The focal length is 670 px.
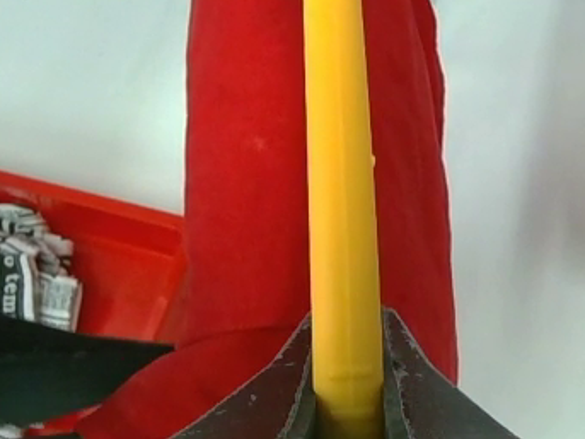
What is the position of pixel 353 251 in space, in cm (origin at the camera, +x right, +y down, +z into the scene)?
(1.0, 0.5, 10.3)

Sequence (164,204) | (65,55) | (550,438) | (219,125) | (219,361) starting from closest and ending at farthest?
(219,361), (219,125), (550,438), (164,204), (65,55)

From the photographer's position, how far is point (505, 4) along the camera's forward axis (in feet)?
2.125

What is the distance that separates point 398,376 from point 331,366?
0.41 inches

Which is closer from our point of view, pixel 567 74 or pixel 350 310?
pixel 350 310

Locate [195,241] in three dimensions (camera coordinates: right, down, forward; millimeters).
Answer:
(-26, 6, 185)

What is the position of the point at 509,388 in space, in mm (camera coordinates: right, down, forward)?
(170, 133, 509)

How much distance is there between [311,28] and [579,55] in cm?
57.0

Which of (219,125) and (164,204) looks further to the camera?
(164,204)

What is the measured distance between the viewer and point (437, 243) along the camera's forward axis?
0.203 metres

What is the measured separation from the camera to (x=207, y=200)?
0.602 ft

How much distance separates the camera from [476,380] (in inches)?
20.40

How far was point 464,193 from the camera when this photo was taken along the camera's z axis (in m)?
0.582

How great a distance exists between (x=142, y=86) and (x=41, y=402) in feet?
1.876

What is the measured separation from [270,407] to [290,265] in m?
0.078

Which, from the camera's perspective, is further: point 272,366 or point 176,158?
point 176,158

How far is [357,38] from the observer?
0.113m

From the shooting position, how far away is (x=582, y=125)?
0.575 metres

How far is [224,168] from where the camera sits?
0.182 meters

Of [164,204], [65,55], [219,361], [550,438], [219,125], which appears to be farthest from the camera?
[65,55]

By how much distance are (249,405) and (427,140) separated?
0.140 metres

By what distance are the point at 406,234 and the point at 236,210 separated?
50mm

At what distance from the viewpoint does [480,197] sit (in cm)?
57.7
